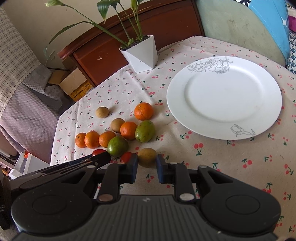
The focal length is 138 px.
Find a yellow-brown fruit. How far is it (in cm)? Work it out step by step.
Location: (146, 157)
Edge pixels: (146, 167), (147, 147)
Size in the image = sqrt((147 - 146)^2 + (167 - 147)^2) = 20 px
Real size ≈ 2.2 cm
Depth = focal length * real size / size in the image = 138 * 2.2 / 20 = 15.2 cm
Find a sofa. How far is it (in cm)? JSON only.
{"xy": [240, 27], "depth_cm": 24.1}
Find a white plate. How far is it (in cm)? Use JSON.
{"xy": [223, 96], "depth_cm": 19.2}
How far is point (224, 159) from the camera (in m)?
0.143
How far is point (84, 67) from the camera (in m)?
0.370
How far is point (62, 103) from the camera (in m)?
0.517
